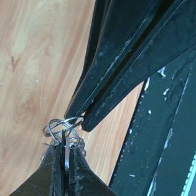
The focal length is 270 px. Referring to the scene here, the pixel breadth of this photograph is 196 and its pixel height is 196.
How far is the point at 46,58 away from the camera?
0.416 meters

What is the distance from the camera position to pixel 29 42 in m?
0.411

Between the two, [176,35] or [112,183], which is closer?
[176,35]

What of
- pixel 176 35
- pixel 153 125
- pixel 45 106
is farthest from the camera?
pixel 153 125

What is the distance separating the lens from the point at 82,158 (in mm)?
121

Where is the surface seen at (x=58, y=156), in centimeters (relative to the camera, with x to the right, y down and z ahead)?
(-1.8, 2.7, 12.0)

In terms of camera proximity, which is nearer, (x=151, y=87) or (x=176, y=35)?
(x=176, y=35)

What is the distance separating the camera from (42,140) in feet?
1.338

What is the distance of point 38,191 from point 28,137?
336mm

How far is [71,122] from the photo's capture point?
143mm

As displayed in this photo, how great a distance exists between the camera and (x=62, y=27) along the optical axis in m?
0.424

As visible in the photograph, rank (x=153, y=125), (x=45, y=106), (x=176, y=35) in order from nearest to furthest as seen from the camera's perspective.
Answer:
1. (x=176, y=35)
2. (x=45, y=106)
3. (x=153, y=125)

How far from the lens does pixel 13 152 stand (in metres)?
0.397

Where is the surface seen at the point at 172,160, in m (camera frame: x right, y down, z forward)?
(0.121, 0.102, 0.448)

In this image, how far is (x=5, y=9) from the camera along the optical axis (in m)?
0.405

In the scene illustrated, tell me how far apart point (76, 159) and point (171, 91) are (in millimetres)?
363

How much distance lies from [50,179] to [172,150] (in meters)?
0.387

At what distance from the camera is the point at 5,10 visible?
40.5 cm

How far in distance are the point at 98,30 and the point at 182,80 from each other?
0.335 metres

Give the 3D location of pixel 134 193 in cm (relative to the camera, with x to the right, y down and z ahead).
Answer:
(5.8, 15.4, 43.3)

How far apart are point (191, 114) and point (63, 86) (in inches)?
8.51

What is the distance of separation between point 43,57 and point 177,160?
0.892 ft

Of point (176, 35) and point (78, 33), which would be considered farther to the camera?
point (78, 33)
